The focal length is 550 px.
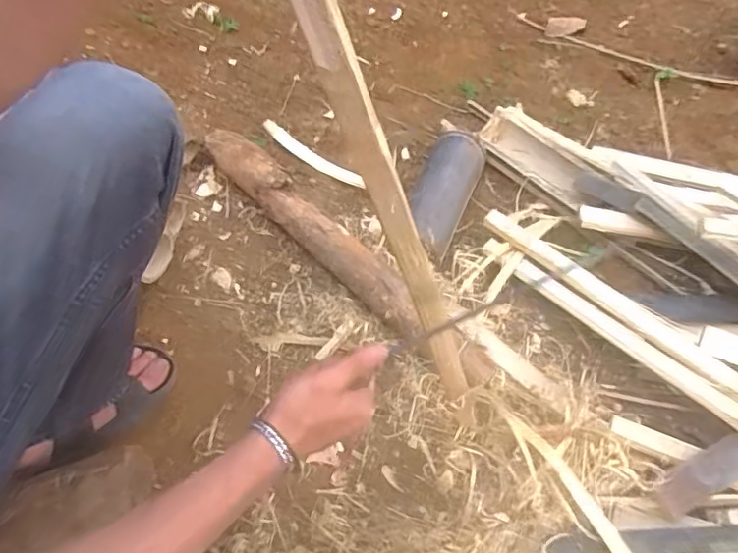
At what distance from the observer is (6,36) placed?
0.317 m

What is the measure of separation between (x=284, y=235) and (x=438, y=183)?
0.261m

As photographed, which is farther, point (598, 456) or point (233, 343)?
point (233, 343)

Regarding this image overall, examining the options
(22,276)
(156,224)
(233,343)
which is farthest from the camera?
(233,343)

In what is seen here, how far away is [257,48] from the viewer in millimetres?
1118

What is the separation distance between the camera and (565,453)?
67.3 cm

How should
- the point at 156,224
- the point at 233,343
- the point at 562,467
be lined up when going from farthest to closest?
the point at 233,343
the point at 562,467
the point at 156,224

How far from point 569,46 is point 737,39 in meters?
0.346

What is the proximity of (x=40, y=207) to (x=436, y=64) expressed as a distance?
2.833 feet

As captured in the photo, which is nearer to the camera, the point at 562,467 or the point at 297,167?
the point at 562,467

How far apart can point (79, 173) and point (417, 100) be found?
2.421 ft

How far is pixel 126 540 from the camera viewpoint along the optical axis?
366mm

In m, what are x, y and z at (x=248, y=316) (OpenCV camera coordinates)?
(-0.176, 0.059, 0.805)

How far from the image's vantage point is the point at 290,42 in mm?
1129

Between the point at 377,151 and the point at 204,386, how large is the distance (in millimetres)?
486

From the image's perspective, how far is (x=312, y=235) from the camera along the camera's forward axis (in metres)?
0.817

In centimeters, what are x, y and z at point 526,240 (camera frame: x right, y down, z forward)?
(23.9, -5.5, 83.4)

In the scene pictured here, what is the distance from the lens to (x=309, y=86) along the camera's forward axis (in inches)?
41.93

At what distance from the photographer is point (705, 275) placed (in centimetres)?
82.8

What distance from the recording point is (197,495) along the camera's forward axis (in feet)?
1.303

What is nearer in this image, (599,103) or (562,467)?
(562,467)

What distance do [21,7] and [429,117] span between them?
79.4 cm

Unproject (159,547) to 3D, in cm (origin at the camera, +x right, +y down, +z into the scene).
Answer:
(-14.1, 18.2, 37.0)
